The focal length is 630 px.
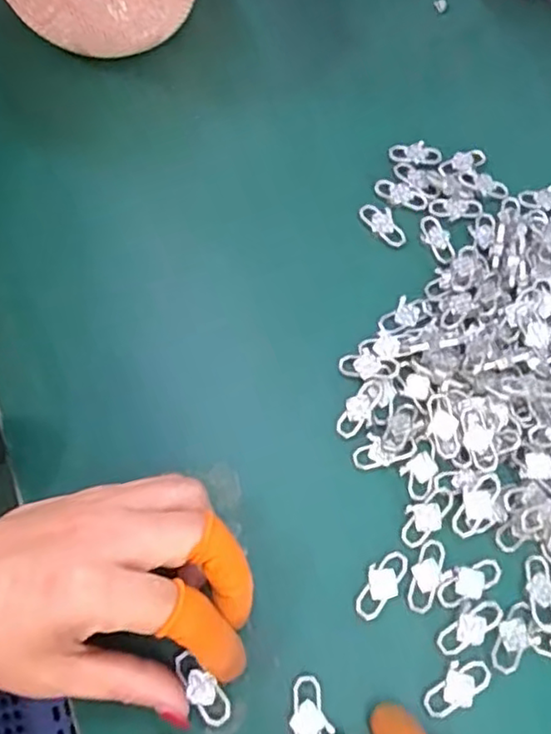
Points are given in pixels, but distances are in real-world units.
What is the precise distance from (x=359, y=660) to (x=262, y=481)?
88 mm

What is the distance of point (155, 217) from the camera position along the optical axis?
0.385 m

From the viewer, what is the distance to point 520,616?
27.8 cm

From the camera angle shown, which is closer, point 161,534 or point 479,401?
point 161,534

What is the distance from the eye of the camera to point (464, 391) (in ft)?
1.005

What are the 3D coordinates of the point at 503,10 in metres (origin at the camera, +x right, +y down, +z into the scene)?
(0.167, -0.258, 0.424)

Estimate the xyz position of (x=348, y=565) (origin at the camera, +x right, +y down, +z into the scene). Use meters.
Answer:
(0.036, 0.089, 0.289)

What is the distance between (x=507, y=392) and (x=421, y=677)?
133mm

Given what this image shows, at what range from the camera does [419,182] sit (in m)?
0.360

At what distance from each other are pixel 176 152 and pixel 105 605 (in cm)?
26.5

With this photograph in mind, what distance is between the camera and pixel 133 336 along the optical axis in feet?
1.197

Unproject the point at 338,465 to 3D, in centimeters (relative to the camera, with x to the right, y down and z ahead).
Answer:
(3.3, 4.7, 30.7)

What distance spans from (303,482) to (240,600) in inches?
2.47

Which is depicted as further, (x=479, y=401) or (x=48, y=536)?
(x=479, y=401)

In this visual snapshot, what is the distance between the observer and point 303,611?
284 millimetres

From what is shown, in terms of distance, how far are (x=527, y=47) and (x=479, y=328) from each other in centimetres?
24.0

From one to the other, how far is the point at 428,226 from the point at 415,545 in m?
0.176

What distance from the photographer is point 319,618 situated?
0.927 ft

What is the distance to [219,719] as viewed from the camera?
269mm

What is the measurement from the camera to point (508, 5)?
42.5 centimetres

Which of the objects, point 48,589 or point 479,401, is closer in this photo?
point 48,589
